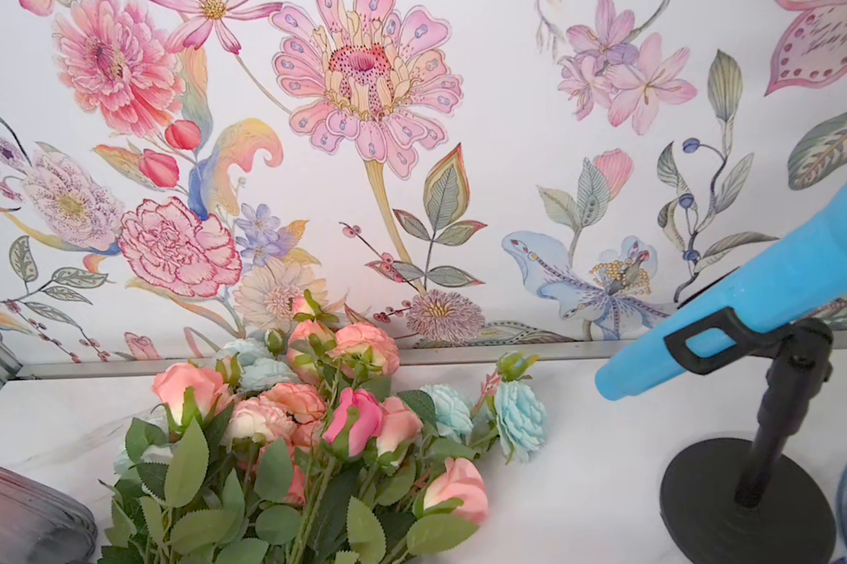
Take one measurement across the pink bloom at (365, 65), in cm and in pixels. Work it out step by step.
Real size ≈ 12.3 cm
Opposite edges: (316, 147), (398, 12)
Size in the image = √((398 − 316)² + (147 − 12)²) = 158 px
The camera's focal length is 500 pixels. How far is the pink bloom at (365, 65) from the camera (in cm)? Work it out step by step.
Distance = focal length × real size / size in the image = 500 × 12.3 / 158 = 38.9 cm
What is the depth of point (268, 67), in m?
0.404
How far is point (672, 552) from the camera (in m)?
0.384
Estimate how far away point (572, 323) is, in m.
0.542
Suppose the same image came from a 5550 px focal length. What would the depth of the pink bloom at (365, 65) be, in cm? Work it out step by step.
Distance = focal length × real size / size in the image = 5550 × 12.3 / 158 = 432.1 cm
